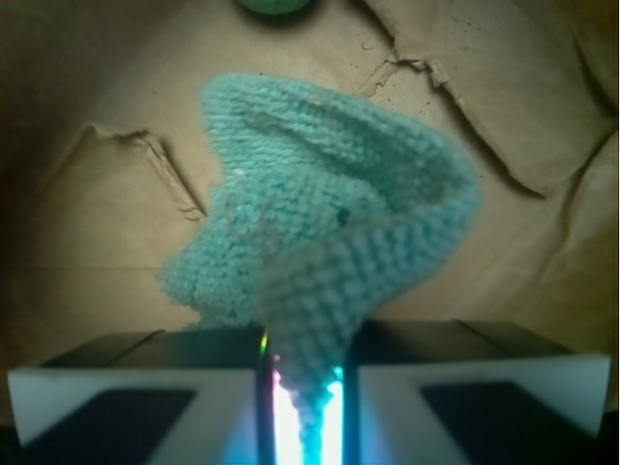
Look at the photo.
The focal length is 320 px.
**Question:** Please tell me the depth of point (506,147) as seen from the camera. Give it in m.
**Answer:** The depth is 0.117 meters.

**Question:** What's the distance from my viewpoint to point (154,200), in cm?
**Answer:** About 12.6 centimeters from the camera.

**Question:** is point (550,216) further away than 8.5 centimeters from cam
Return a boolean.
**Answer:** true

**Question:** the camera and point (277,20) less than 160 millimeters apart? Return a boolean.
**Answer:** true

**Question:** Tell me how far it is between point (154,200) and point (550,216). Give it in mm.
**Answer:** I get 156 millimeters.

